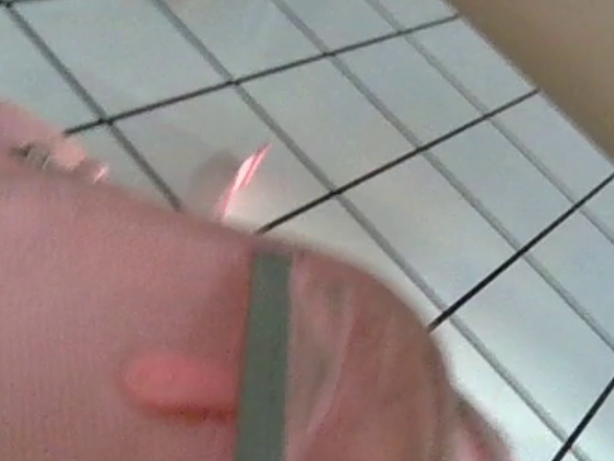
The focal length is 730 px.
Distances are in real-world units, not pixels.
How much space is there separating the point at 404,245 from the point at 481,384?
9.8cm

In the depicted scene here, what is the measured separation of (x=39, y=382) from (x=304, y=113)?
0.315 m

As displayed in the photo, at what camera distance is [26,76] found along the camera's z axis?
40.7 centimetres

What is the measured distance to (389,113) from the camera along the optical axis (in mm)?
534

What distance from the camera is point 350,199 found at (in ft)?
1.504

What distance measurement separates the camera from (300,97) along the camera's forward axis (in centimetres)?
50.2

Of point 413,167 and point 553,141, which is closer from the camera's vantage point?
point 413,167

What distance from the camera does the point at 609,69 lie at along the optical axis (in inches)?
26.15

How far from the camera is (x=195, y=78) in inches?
18.39

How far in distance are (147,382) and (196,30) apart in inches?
12.95

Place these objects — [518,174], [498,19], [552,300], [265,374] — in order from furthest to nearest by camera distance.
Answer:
[498,19], [518,174], [552,300], [265,374]

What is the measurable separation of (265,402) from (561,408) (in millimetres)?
260

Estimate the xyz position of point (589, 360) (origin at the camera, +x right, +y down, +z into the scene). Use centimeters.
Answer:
(18.0, 8.3, 46.0)

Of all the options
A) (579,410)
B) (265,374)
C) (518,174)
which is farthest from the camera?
(518,174)

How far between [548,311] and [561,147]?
0.196m

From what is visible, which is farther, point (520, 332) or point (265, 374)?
point (520, 332)

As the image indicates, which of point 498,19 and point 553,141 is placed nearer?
point 553,141

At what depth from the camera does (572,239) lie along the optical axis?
1.761ft

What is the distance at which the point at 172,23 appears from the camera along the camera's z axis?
492mm

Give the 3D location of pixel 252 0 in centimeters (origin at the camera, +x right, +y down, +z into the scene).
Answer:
(-4.0, -16.7, 54.9)

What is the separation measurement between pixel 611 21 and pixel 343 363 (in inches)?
21.19

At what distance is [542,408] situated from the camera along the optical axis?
41.5 cm

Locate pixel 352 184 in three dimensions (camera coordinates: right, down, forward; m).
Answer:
(0.029, -0.029, 0.469)
